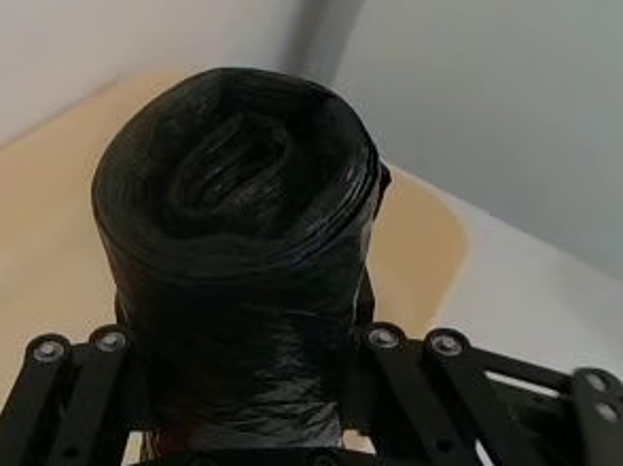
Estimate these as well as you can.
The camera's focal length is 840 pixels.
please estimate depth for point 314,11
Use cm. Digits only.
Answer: 103.8
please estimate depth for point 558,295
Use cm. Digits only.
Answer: 74.4
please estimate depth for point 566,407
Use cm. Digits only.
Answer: 24.2
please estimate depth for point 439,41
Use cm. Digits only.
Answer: 97.8
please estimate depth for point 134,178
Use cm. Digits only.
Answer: 14.0
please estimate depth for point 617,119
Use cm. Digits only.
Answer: 95.4
